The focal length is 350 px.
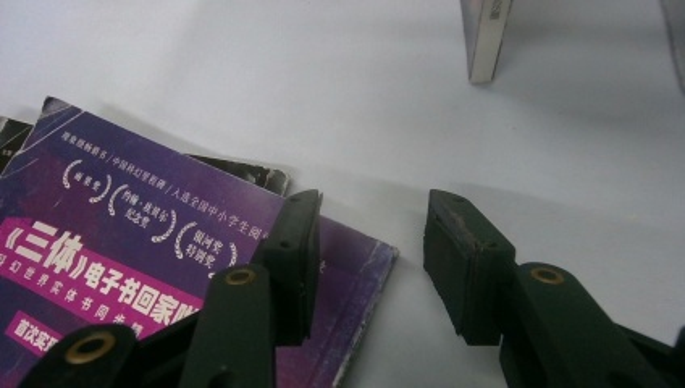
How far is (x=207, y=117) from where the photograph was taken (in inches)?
6.47

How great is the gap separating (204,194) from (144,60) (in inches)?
4.46

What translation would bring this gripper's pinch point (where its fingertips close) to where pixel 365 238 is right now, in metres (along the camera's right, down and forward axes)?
(-0.001, 0.007, -0.002)

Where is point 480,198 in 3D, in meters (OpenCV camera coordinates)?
(0.045, 0.001, 0.114)

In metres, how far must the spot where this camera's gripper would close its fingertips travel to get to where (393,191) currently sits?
0.017

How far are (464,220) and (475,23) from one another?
0.229 feet

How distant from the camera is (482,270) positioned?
68 mm

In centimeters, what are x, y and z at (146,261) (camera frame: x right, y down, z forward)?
(-7.3, 2.5, 13.1)

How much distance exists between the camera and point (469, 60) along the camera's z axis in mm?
127

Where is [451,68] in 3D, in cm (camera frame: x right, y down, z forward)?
(4.2, -4.8, 13.3)

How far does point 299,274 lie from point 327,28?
0.421 feet

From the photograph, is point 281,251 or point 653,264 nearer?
point 281,251

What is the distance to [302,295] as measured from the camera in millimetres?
72

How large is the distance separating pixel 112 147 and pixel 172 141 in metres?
0.025

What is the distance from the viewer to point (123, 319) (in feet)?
0.410

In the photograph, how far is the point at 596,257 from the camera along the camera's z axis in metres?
0.099

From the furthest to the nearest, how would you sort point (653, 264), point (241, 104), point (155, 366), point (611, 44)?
1. point (241, 104)
2. point (611, 44)
3. point (653, 264)
4. point (155, 366)

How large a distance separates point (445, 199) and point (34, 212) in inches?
7.06

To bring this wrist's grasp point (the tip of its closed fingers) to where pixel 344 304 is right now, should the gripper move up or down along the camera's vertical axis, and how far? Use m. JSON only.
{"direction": "down", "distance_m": 0.026}

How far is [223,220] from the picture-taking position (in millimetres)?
125

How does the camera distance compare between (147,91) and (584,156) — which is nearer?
(584,156)

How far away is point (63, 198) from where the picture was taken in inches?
6.12

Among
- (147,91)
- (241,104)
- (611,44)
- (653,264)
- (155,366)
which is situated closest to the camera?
(155,366)

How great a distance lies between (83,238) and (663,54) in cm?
22.2

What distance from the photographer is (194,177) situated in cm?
13.7

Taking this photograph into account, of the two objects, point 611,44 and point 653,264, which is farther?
point 611,44

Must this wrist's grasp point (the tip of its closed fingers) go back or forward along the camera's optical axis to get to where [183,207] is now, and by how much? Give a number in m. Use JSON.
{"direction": "forward", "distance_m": 0.021}
